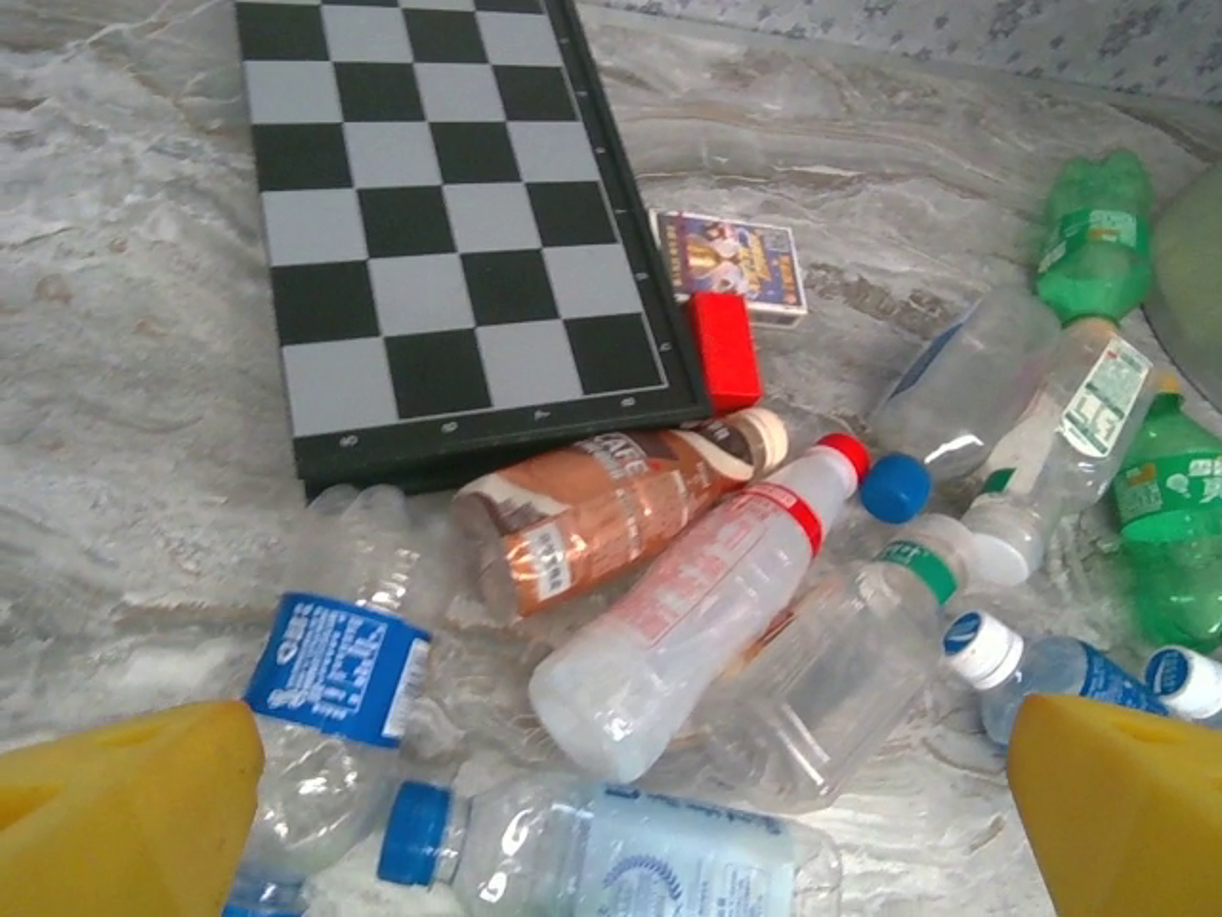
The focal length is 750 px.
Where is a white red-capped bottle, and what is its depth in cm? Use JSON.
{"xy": [613, 696], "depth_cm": 26.3}
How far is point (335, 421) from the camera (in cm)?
29.7
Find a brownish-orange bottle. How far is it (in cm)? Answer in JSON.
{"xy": [562, 520], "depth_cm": 28.3}
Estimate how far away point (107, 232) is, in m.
0.343
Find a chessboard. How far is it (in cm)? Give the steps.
Position in the image: (478, 316)
Endpoints: (268, 254), (640, 200)
Size in pixels = √((640 - 268)² + (254 - 200)²) = 376 px
Actual size ≈ 17.7 cm
Distance from the camera = focal length × actual size / size in pixels = 750 × 17.7 / 376 = 35.3 cm
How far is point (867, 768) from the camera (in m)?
0.343
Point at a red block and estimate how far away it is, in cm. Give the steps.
Position in the image: (718, 314)
Endpoints: (714, 293), (737, 409)
Size in pixels = √((737 - 714)² + (409 - 293)²) = 118 px
Actual size ≈ 6.3 cm
Distance from the camera = focal length × actual size / size in pixels = 750 × 6.3 / 118 = 40.0 cm
